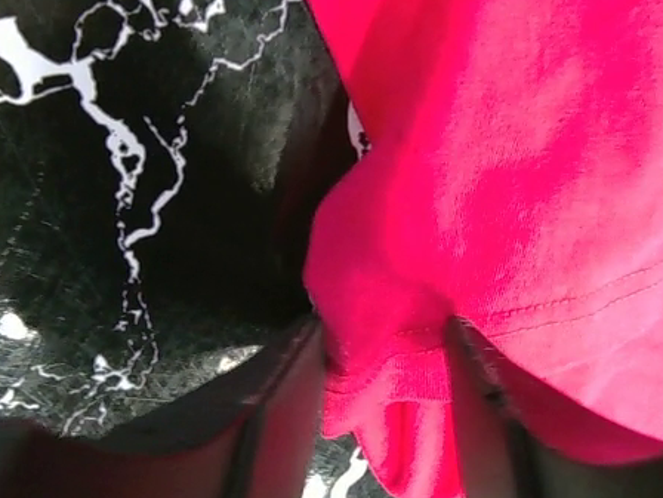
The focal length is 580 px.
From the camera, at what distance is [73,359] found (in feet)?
0.41

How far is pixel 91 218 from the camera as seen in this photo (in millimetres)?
115

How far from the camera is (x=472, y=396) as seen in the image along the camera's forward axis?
100 mm

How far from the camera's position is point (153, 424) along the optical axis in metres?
0.08

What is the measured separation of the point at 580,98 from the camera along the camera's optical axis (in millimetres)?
124

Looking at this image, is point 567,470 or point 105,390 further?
point 105,390

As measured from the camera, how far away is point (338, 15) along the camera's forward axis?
11.9 cm

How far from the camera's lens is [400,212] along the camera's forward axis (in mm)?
121

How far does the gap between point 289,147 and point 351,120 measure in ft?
0.05

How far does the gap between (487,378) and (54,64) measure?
91mm

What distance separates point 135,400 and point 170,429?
0.215 ft

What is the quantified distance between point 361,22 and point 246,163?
38 mm

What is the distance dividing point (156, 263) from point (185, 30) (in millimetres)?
47

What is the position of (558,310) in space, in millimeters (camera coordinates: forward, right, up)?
(140, 57, -15)

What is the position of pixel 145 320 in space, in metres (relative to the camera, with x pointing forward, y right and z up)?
(0.130, -0.040, -0.016)

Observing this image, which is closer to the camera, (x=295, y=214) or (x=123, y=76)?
(x=123, y=76)

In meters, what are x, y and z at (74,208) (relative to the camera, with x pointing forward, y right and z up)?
(0.113, -0.048, 0.008)

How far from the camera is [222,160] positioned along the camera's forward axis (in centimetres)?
12.3

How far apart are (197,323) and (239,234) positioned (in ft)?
0.08

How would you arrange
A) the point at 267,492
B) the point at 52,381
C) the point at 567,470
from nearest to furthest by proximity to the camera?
the point at 567,470 < the point at 267,492 < the point at 52,381

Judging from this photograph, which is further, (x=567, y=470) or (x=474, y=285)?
(x=474, y=285)

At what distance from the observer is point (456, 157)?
12.1cm

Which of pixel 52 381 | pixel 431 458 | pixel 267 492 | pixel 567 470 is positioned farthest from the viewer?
pixel 431 458
